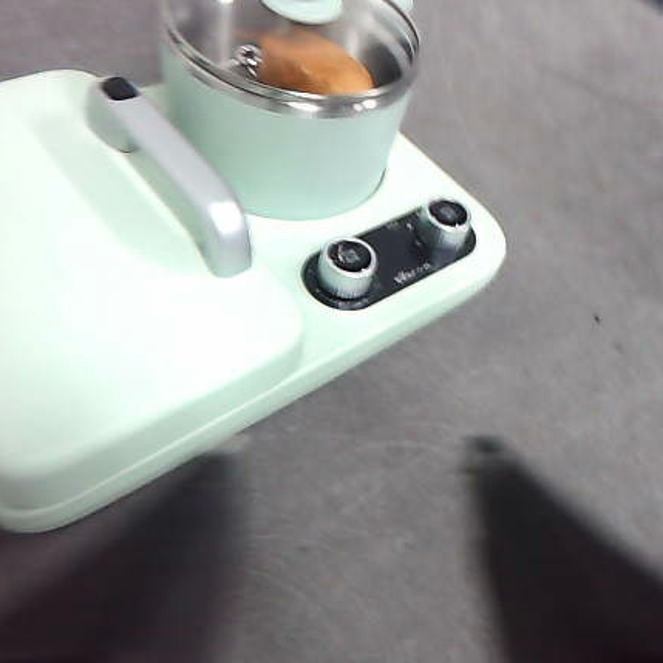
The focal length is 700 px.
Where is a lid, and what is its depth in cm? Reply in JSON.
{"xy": [275, 30], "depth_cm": 43.0}
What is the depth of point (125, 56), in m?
0.617
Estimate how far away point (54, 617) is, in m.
0.073
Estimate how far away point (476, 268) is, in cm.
45.3
